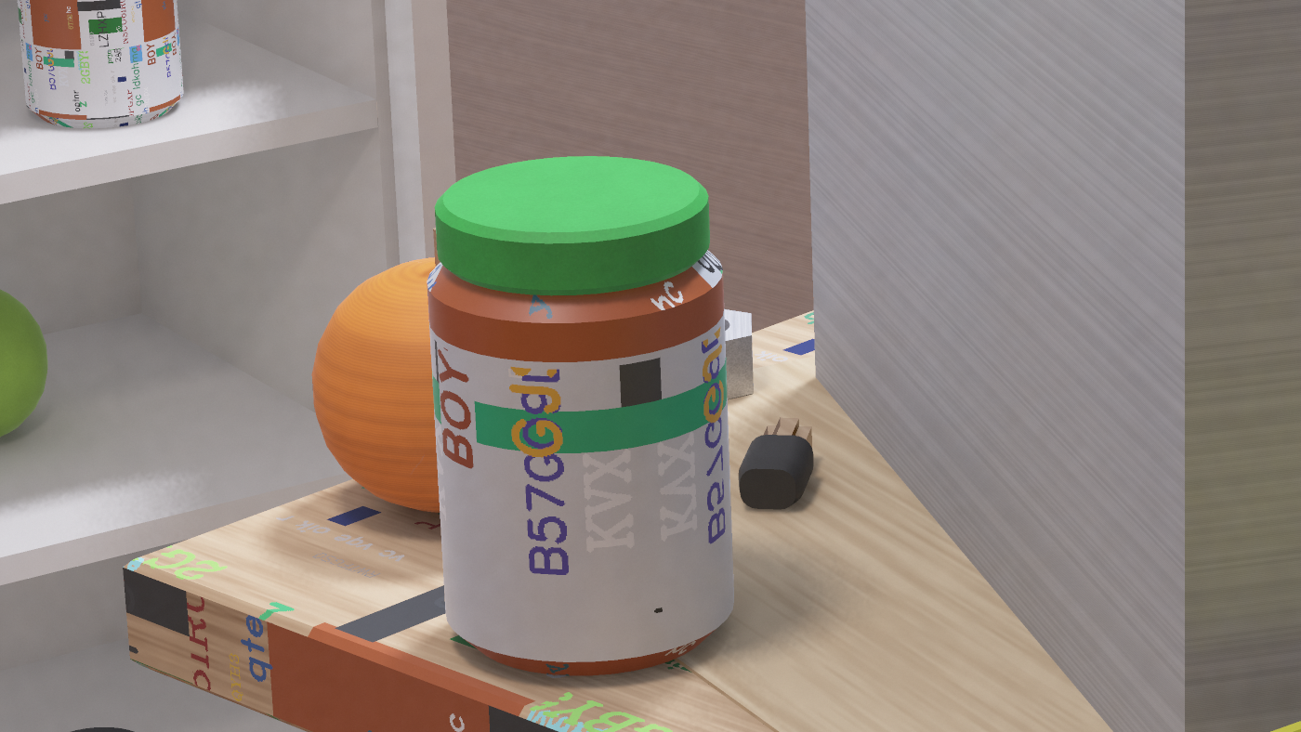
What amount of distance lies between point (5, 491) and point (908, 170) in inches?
44.50

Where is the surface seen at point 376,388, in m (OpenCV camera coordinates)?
(-0.068, 0.006, 1.160)

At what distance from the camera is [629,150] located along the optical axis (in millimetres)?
4659

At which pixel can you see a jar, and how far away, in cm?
[581,414], 106.0 cm

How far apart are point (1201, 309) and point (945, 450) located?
199 mm

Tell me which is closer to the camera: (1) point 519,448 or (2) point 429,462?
(1) point 519,448

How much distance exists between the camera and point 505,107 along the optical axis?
482.4 centimetres

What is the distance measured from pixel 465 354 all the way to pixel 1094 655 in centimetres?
15.9

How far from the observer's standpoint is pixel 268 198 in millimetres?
2309

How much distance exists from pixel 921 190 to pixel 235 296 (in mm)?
1244

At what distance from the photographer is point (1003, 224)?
1087mm

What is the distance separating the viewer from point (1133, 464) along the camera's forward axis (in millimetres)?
1011

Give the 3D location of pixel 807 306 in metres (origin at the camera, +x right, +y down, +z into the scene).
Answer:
(0.140, -0.054, 4.180)

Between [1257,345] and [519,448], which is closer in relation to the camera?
[1257,345]

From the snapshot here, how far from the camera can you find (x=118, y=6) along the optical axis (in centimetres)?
213.4

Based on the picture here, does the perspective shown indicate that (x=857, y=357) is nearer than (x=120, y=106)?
Yes

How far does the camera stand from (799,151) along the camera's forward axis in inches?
182.43

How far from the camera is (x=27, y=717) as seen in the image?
2422mm
